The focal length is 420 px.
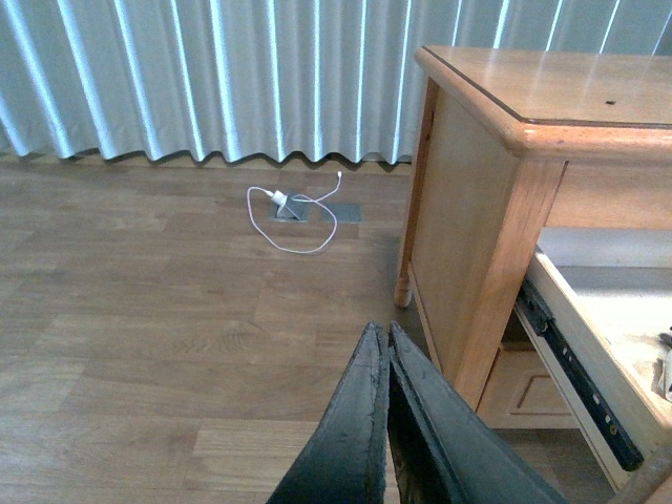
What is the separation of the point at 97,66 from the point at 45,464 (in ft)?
3.967

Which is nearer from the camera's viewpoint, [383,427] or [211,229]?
[383,427]

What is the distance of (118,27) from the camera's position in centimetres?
124.6

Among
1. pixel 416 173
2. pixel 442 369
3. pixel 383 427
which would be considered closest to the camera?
pixel 383 427

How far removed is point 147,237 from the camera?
3.681 feet

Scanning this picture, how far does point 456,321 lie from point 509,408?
0.129m

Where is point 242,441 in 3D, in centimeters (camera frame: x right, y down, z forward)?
(-14.6, 28.6, 64.9)

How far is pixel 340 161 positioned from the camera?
1624 mm

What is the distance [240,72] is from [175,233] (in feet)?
1.958

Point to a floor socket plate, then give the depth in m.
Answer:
(303, 210), 1.290 m

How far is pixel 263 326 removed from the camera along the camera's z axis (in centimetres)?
86.9

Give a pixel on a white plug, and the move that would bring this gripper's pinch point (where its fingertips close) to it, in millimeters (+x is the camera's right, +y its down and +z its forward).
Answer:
(278, 200), offset (-183, -198, 1180)

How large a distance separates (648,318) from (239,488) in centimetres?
55.4

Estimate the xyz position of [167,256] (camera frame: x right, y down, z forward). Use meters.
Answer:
(-0.424, -0.003, 1.054)

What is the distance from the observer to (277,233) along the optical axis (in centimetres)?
116.6

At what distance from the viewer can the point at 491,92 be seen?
375mm

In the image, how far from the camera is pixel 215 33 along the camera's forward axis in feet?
4.147

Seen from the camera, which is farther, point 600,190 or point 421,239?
point 421,239

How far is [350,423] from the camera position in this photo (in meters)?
0.069
